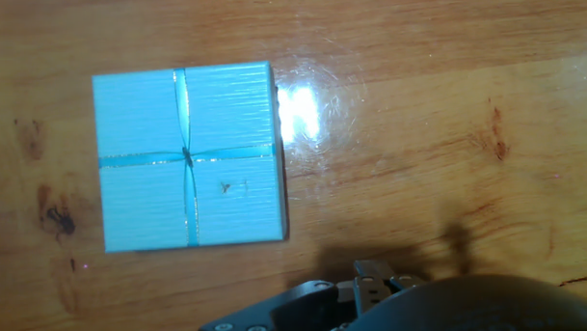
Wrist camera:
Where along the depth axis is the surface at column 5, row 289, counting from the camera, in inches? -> 17.7
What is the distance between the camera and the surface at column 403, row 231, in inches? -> 17.1
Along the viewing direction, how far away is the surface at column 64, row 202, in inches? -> 17.7
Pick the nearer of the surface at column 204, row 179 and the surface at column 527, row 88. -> surface at column 204, row 179
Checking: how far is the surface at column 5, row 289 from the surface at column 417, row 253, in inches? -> 16.7
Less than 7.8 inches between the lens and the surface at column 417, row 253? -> No.
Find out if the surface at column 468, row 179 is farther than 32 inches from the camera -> No.
